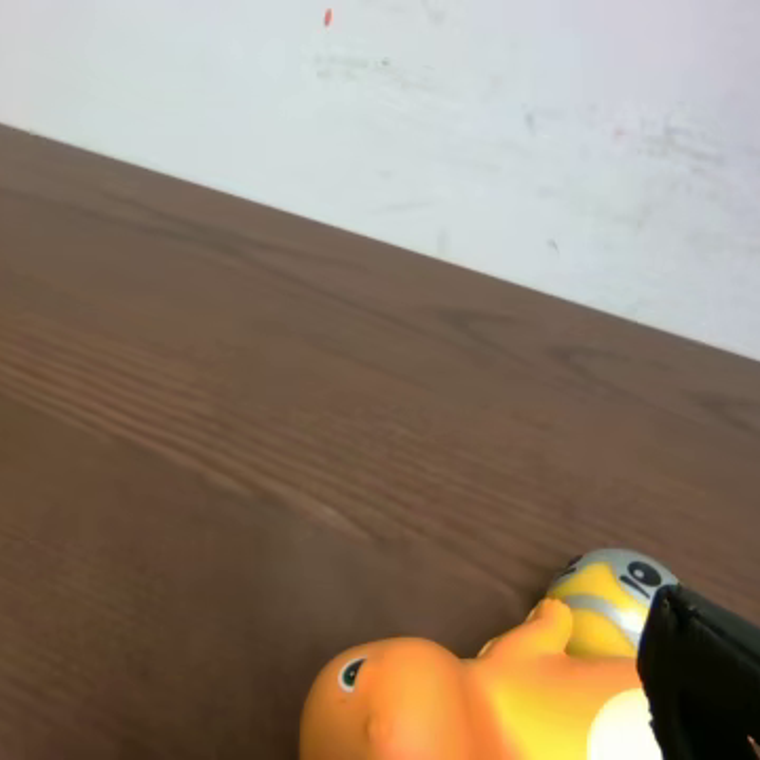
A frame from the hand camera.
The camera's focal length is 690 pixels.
Q1. Left or right: which way must the jaws travel to line up with the orange toy at (410, 704)?
A1. right

Q2. What vertical correction in the tool frame aligns the tool tip with the orange toy at (410, 704)? (Unit: millimetres)
A2. down 97 millimeters

Q3. Along the gripper's axis, how far is the orange toy at (410, 704) ahead of the jaws? (Unit: millimetres)
A3. about 65 millimeters

